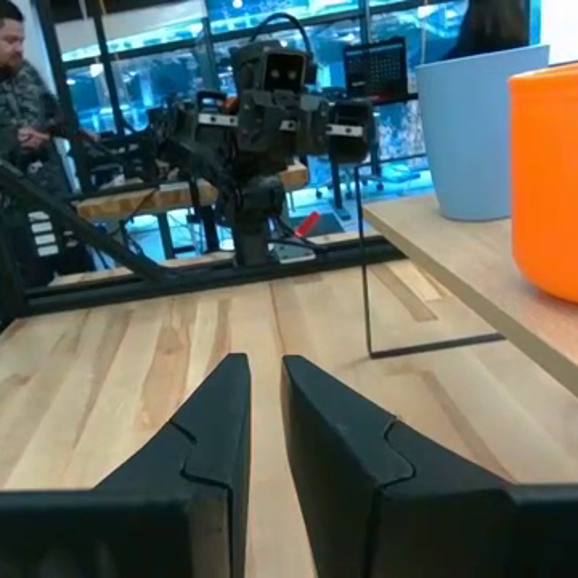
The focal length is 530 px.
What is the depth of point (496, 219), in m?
0.339
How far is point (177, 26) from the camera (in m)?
4.291
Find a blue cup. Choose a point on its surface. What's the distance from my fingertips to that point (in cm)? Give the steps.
Where the fingertips would meet: at (277, 377), depth ≈ 10.9 cm
Blue cup: at (463, 85), depth ≈ 31.0 cm
Forward = object depth − fingertip depth = 31.0 − 10.9 = 20.1 cm
Right of the fingertips ≈ 13.1 cm
Down from the fingertips ≈ -13.9 cm
Distance = √(forward² + right² + down²) = √(20.1² + 13.1² + (-13.9)²) = 27.7 cm
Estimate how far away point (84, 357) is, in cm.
60.5
